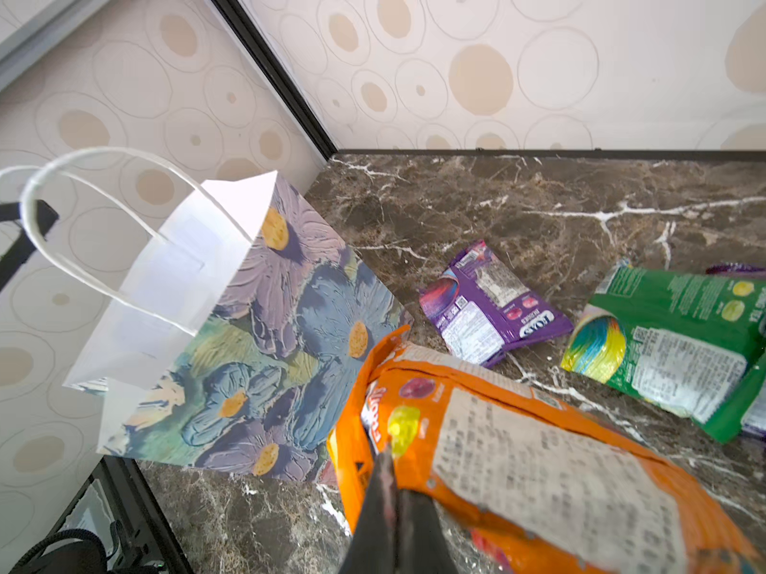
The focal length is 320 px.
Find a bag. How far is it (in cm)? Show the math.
Location: (247, 315)
Opposite edges: (182, 464), (227, 182)
Size in pixels = √((227 − 182)² + (464 − 182)²) = 286 px
Physical size ≈ 21.6 cm
Distance from the camera = focal length × physical size ÷ size in pixels = 320 × 21.6 ÷ 286 = 24.2 cm
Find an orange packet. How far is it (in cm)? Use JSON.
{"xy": [438, 411], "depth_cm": 9.1}
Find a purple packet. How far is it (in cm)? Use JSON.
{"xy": [490, 317], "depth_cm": 36.9}
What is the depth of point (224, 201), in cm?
30.2
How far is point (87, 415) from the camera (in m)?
0.581
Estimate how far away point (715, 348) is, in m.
0.251
